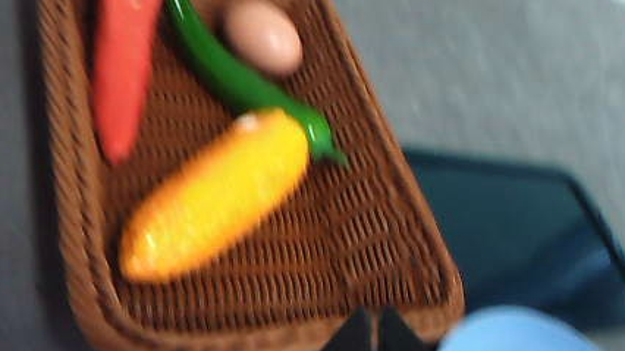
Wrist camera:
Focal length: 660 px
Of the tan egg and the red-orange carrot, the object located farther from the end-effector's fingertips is the tan egg.
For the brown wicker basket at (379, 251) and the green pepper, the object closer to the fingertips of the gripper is the brown wicker basket.
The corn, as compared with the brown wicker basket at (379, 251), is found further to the left in the image.
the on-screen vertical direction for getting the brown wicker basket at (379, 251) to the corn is up
